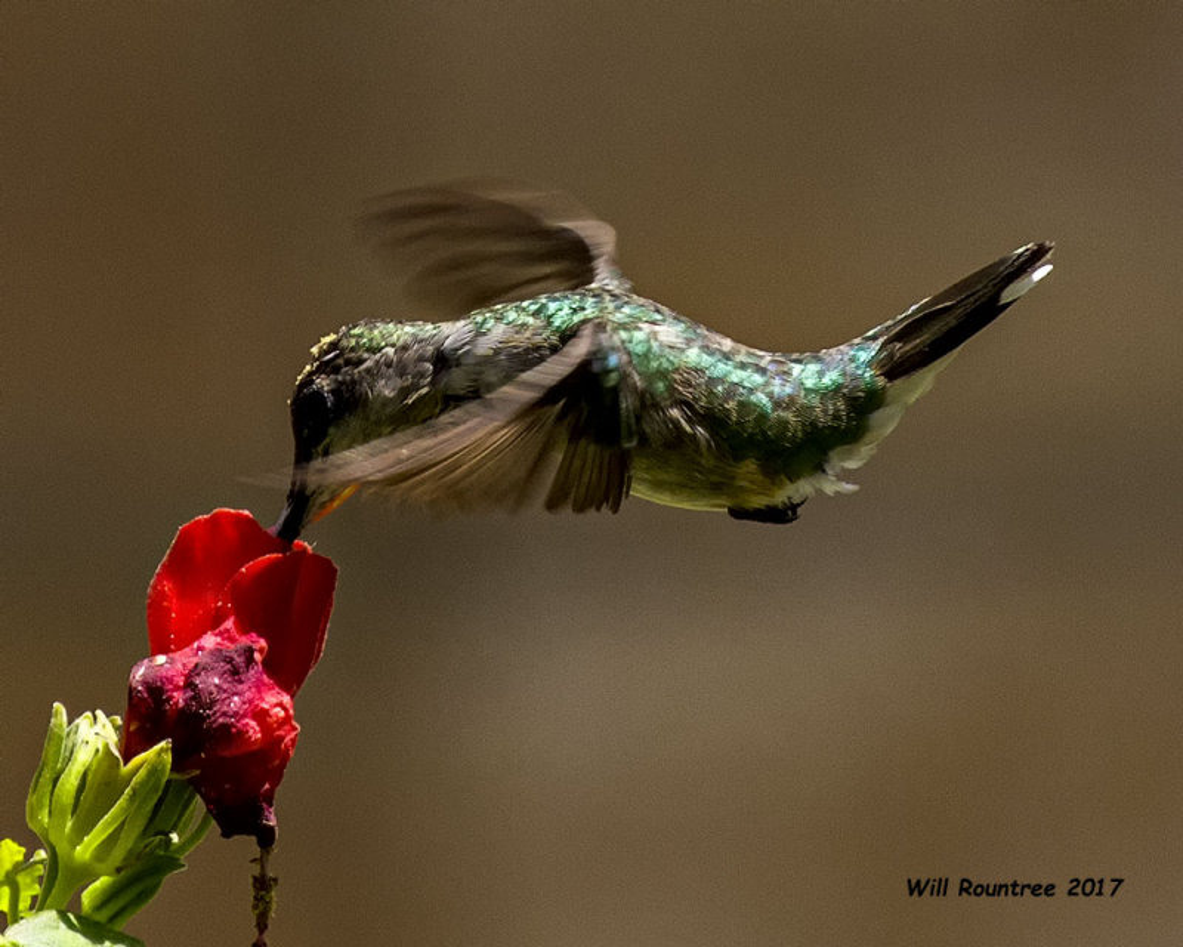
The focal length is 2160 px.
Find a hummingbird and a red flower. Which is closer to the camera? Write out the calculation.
Hummingbird: pixel (593, 375), depth ≈ 23.3 cm
Red flower: pixel (229, 663), depth ≈ 19.8 cm
Depths: 19.8 < 23.3
Closer to the camera: red flower
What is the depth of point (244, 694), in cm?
19.7
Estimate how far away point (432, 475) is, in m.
0.214
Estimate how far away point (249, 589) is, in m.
0.202
